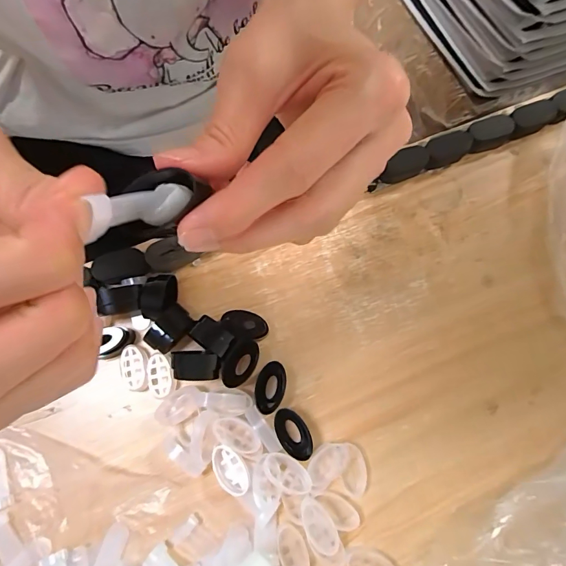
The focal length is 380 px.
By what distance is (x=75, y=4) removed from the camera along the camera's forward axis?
19.7 cm

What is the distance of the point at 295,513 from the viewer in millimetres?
246

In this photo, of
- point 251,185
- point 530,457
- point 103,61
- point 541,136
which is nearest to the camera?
point 251,185

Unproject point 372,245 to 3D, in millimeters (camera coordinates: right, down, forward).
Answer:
(70, -29, 298)

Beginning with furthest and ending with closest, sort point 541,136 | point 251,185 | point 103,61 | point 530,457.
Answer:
point 541,136
point 530,457
point 103,61
point 251,185

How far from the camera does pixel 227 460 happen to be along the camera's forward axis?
0.840 feet

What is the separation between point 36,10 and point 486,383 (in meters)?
0.350

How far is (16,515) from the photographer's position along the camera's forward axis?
0.811 ft

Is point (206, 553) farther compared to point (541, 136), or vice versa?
point (541, 136)

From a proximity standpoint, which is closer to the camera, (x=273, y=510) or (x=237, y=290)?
(x=273, y=510)

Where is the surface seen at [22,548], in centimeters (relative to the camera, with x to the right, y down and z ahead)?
(-16.5, 16.9, 24.2)

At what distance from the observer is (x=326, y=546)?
232mm

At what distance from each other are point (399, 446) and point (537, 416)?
9.9 centimetres

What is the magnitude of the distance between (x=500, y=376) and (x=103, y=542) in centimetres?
29.0

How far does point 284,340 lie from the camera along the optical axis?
10.96 inches

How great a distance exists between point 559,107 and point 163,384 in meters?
0.372

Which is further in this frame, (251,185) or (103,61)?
(103,61)

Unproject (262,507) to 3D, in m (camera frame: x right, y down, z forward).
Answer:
(-0.013, 0.144, 0.244)

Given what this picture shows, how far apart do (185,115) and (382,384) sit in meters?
0.267

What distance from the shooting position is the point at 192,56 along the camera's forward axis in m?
0.249

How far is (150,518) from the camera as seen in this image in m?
0.249

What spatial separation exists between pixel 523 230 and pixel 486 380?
0.125m

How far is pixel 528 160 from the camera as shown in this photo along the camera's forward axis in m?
0.316
